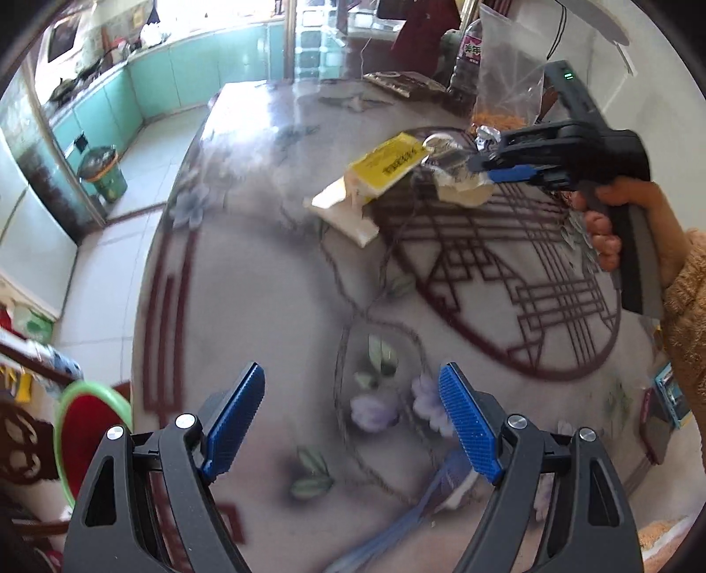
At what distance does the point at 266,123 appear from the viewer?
33.2 centimetres

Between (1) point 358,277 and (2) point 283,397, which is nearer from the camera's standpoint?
(2) point 283,397

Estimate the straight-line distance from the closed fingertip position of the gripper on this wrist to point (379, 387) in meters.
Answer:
0.074

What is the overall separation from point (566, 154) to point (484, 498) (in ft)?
0.923

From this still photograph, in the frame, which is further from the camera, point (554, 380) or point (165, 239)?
point (165, 239)

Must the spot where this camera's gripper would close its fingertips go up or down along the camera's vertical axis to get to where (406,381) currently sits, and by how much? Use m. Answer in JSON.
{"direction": "down", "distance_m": 0.029}

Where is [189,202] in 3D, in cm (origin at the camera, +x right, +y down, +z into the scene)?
(-18.4, -10.7, 25.2)

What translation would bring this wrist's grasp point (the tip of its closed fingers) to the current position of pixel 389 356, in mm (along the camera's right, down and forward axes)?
(28, 11, 74)

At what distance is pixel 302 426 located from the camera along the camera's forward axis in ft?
0.576

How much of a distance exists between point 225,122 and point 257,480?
0.468 metres

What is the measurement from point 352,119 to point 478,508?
503 millimetres

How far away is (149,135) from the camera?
1.500 meters

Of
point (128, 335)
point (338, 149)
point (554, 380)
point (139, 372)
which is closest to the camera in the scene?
point (139, 372)

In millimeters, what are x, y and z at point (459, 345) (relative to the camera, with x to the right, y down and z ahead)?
(89, 41, 215)

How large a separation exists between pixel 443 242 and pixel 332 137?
0.693 ft

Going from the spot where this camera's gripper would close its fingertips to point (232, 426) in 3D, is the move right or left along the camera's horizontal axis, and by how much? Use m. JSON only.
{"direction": "left", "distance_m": 0.041}

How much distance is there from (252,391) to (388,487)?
135 mm

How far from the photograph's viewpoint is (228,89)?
0.394 metres

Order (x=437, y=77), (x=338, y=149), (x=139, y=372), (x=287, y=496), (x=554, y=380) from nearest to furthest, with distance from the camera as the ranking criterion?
1. (x=287, y=496)
2. (x=139, y=372)
3. (x=554, y=380)
4. (x=338, y=149)
5. (x=437, y=77)

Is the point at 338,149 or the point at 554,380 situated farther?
the point at 338,149

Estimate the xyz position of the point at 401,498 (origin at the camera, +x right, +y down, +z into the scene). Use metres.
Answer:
(0.035, 0.148, 0.157)

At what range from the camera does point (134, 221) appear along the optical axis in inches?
43.89

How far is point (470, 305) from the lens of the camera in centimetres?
23.3

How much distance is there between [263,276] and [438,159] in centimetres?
23.8

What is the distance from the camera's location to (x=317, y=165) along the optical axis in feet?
0.963

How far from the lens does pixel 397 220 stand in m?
0.266

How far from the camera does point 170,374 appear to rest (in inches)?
6.91
